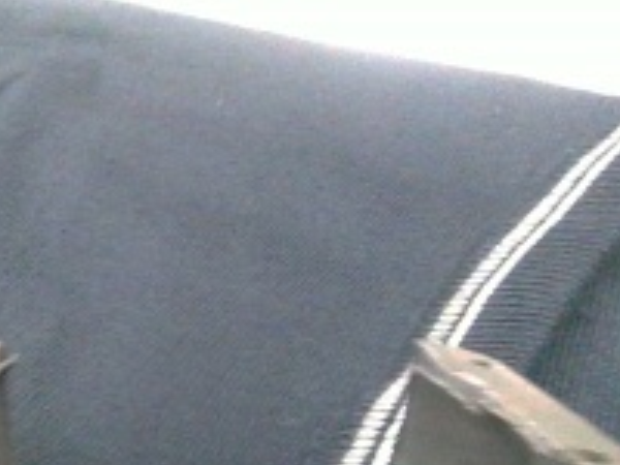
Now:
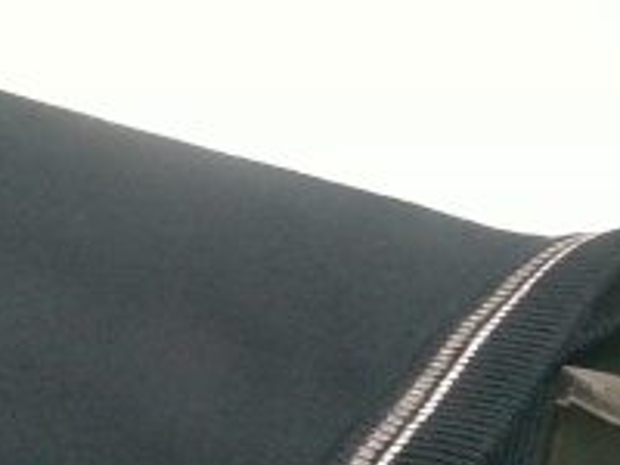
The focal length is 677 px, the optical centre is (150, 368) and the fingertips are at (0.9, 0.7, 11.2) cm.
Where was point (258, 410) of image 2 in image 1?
[402, 229]
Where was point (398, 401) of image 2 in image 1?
[527, 214]
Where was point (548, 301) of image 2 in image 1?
out of view
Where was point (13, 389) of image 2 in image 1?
[186, 221]
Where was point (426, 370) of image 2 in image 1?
[549, 194]
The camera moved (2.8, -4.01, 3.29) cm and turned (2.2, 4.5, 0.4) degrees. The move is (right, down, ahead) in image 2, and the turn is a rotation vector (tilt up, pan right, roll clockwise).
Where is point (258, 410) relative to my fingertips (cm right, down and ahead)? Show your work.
In image 1: (402, 229)
Lens distortion: small
Without the rotation = (402, 229) rotated by (-2.2, -4.5, -0.4) degrees = (341, 258)
Shift in y = 258 - 410 = -152 px
Pixels from centre = 258 - 368 = -110 px
Depth = (focal length × move down - pixels from centre × move ahead) / shift = (677 × (-4.01) - (-110) × 3.29) / (-152) = (-2714.77 - (-361.9)) / (-152) = -2352.87 / (-152) = 15.5 cm
Right of the camera = (x - centre x) × depth / focal length = (258 - 150) × 15.5 / 677 = 2.5 cm
Down from the camera = (y - centre y) × depth / focal length = (410 - 368) × 15.5 / 677 = 1.0 cm
Offset = (right, down, depth) - fingertips = (2.5, 1.0, 15.5) - (0.9, 0.7, 11.2) = (1.6, 0.3, 4.3) cm
If I closed now, would that point be between the fingertips? no
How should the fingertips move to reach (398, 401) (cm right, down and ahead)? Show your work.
In image 1: (527, 214)
Lens distortion: small
Without the rotation = (527, 214) rotated by (-2.2, -4.5, -0.4) degrees = (457, 244)
Shift in y = 244 - 401 = -157 px
Pixels from centre = 244 - 368 = -124 px
Depth = (focal length × move down - pixels from centre × move ahead) / shift = (677 × (-4.01) - (-124) × 3.29) / (-157) = (-2714.77 - (-407.96)) / (-157) = -2306.81 / (-157) = 14.7 cm
Right of the camera = (x - centre x) × depth / focal length = (398 - 150) × 14.7 / 677 = 5.4 cm
Down from the camera = (y - centre y) × depth / focal length = (401 - 368) × 14.7 / 677 = 0.7 cm
Offset = (right, down, depth) - fingertips = (5.4, 0.7, 14.7) - (0.9, 0.7, 11.2) = (4.5, 0.0, 3.5) cm
If I closed now, would that point be between the fingertips? no
